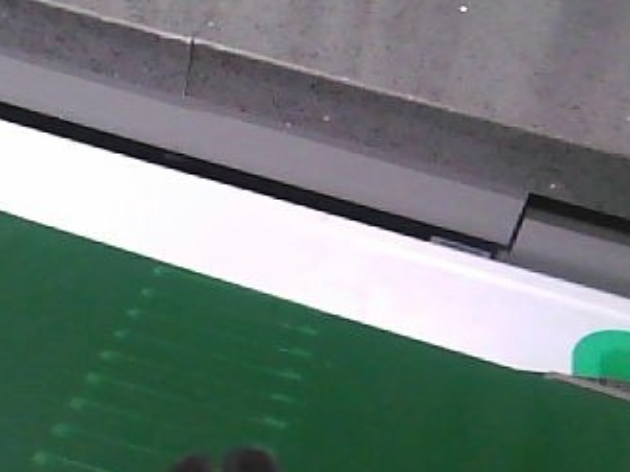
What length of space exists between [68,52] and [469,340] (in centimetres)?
30.4

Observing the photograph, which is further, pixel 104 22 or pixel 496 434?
pixel 104 22

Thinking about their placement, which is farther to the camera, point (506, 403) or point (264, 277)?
point (264, 277)

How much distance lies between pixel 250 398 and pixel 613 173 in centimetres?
28.6

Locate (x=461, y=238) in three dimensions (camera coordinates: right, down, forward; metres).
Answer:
(0.094, 0.002, 0.624)

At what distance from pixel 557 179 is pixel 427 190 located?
0.259 ft

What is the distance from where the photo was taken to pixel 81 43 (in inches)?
23.08

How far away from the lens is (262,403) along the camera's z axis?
1.233 ft

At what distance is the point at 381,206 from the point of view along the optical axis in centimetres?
62.1

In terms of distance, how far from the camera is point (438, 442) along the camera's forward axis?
1.240ft

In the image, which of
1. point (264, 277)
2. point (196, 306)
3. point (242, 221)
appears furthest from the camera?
point (242, 221)

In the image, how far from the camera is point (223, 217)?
593 mm

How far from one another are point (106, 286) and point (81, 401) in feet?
0.235

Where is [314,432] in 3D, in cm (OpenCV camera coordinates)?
(0.0, 7.7, 36.9)

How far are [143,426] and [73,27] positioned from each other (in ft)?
1.037

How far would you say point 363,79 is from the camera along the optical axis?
574 millimetres

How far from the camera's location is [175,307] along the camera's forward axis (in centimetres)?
41.2

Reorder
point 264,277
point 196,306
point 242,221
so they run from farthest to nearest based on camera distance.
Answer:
point 242,221 → point 264,277 → point 196,306

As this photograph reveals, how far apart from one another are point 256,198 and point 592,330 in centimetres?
22.0

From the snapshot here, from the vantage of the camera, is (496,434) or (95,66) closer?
(496,434)

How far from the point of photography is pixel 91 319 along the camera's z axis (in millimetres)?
396

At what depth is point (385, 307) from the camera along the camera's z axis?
0.553 meters

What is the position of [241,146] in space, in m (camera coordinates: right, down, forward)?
(-0.048, -0.058, 0.613)
